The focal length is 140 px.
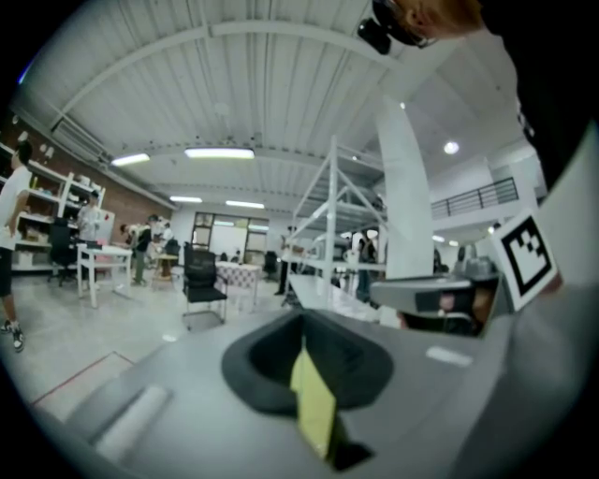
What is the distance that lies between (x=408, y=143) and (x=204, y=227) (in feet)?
17.791

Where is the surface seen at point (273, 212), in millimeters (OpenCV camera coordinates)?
(-961, -998, 4939)

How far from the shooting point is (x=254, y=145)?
6.911ft

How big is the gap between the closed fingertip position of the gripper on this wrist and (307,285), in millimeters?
1953

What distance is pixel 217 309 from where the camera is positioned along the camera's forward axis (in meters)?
2.007

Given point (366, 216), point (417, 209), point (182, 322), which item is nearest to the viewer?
point (417, 209)

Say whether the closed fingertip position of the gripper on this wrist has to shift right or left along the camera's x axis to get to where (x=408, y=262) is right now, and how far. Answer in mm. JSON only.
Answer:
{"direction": "right", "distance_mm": 637}

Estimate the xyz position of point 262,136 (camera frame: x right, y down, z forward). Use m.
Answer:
(-0.607, -1.672, 1.908)

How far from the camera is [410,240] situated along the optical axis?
722 millimetres

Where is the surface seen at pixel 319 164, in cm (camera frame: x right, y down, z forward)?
(34.4, -138.8, 235.7)

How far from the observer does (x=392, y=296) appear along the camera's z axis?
0.122 m

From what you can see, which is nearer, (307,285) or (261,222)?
(307,285)

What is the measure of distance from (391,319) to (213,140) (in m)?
3.288

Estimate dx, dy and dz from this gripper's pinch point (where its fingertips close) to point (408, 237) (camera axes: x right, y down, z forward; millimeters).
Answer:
(649, -74, 627)

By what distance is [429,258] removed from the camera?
25.00 inches

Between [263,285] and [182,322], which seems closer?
[182,322]

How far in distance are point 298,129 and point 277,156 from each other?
1.960 ft

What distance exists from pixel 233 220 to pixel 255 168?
2302 millimetres

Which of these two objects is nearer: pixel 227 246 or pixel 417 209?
pixel 417 209

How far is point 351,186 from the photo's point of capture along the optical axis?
0.929 metres

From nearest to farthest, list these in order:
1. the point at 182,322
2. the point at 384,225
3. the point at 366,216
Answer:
1. the point at 384,225
2. the point at 366,216
3. the point at 182,322

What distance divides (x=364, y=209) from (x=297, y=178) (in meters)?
2.626

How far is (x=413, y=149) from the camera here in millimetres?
743

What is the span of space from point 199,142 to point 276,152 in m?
1.444

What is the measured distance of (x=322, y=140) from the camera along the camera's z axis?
1.951 m

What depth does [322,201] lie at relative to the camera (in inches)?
76.08

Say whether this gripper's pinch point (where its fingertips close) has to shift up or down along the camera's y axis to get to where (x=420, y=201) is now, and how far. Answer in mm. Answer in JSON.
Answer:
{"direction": "up", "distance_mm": 298}
